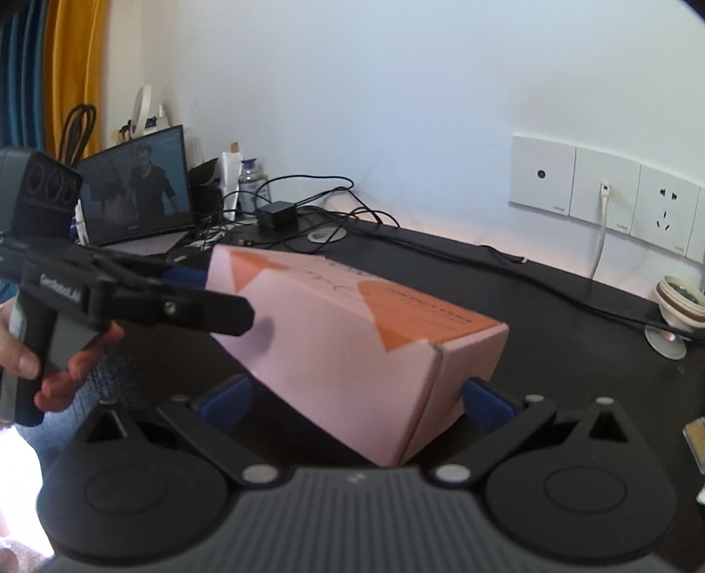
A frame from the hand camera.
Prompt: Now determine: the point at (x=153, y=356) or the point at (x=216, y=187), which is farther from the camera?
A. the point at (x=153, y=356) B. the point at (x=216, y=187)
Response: B

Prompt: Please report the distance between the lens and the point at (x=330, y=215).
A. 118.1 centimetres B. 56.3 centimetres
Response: B

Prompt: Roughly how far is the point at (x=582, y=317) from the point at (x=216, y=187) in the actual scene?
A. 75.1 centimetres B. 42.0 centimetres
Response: A

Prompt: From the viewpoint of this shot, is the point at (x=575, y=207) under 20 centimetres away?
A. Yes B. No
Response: B

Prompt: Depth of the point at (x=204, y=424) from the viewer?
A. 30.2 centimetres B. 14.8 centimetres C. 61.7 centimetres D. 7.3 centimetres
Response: D

